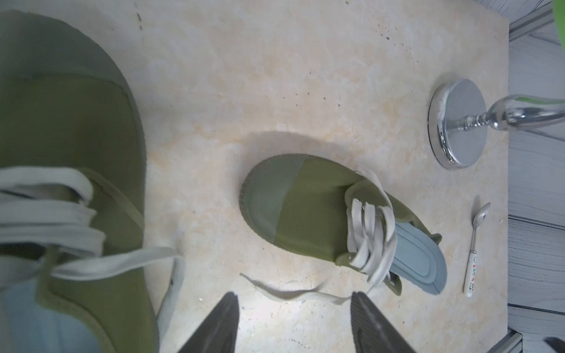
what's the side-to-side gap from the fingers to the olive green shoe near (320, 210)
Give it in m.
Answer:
0.032 m to the right
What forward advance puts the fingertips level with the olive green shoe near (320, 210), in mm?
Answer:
101 mm
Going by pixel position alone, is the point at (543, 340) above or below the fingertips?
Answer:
below
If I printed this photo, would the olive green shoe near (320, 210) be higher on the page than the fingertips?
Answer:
yes
